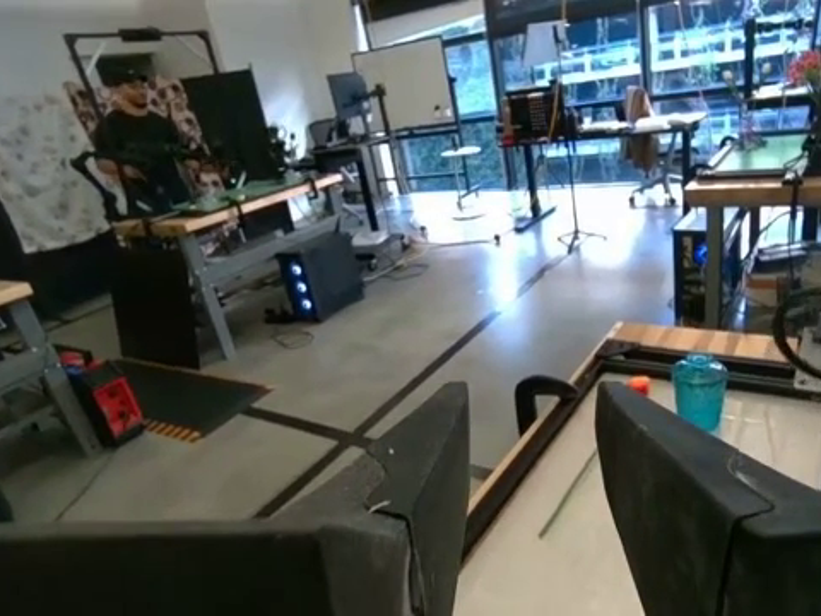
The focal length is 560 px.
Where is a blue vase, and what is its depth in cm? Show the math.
Location: (702, 375)
Edges: (675, 388), (724, 396)
Span in pixels = sqrt((724 - 675)^2 + (396 - 388)^2) = 50 px
Actual span: about 6.1 cm
Depth = focal length * actual span / span in pixels = 560 * 6.1 / 50 = 68.3 cm
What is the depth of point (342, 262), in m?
3.779
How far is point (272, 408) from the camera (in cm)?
273.3
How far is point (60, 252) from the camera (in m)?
4.813
